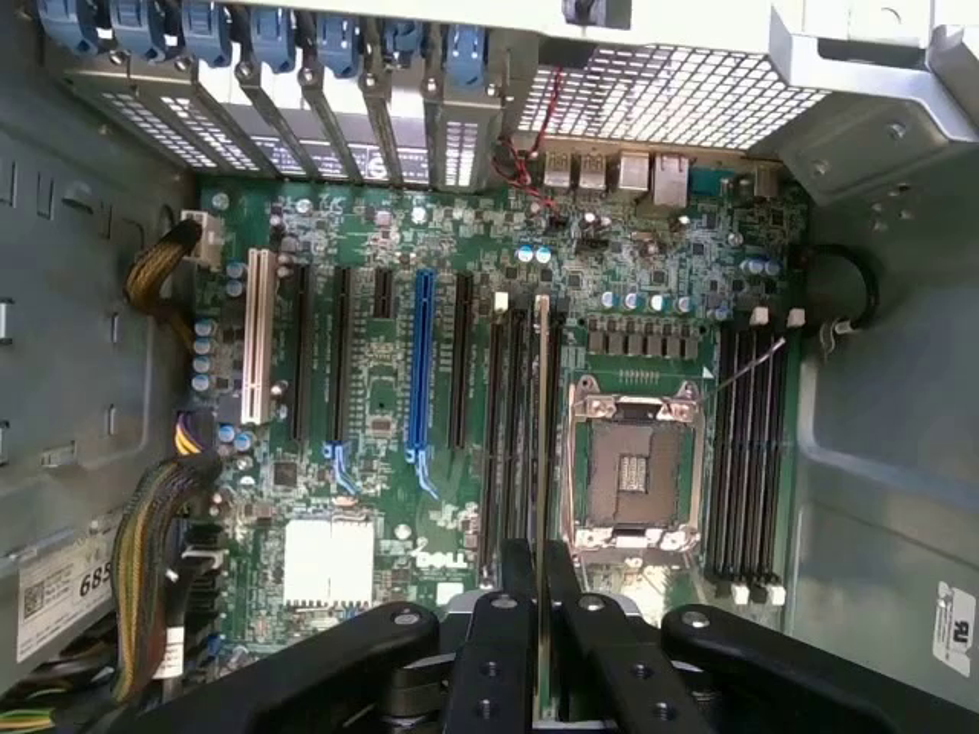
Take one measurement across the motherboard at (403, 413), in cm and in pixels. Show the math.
Actual span: about 26.5 cm
Edge pixels: (215, 418), (722, 405)
Apparent span = sqrt((722 - 215)^2 + (418 - 405)^2) = 507 px
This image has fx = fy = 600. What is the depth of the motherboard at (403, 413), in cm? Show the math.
Distance = focal length * actual span / apparent span = 600 * 26.5 / 507 = 31.4 cm
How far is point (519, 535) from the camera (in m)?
0.32
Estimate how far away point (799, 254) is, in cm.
32.3
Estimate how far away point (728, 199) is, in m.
0.32
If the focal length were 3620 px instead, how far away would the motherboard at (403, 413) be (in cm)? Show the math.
Distance = focal length * actual span / apparent span = 3620 * 26.5 / 507 = 189.2 cm
